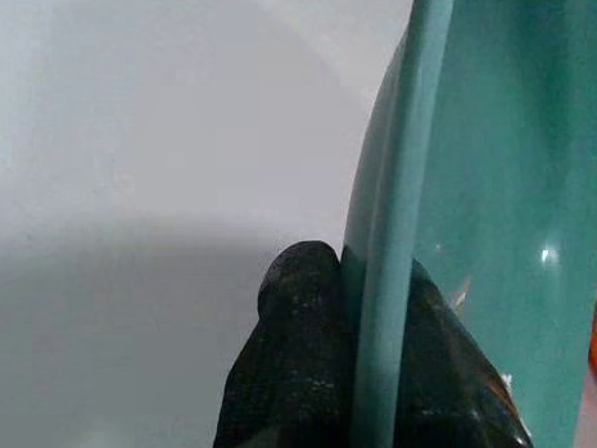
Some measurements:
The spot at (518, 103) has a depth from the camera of 17.3 cm.
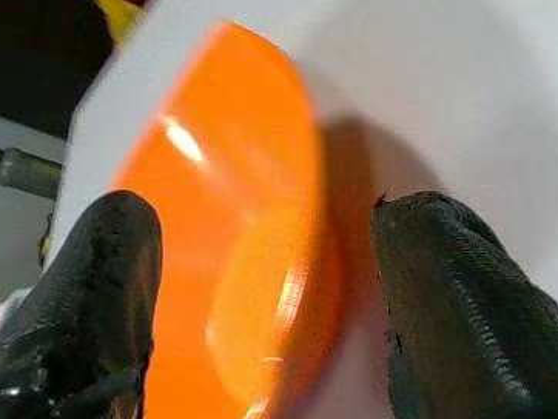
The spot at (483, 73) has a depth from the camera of 20.4 cm.
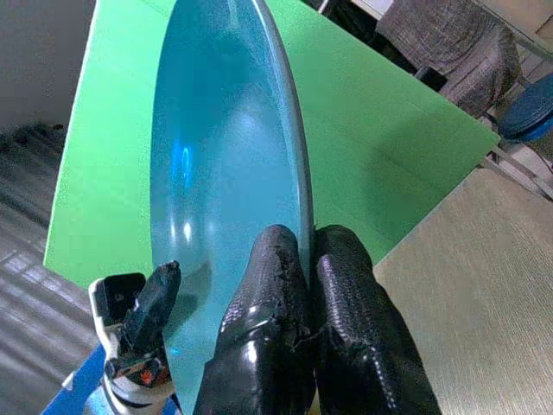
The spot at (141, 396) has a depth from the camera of 26.2 cm.
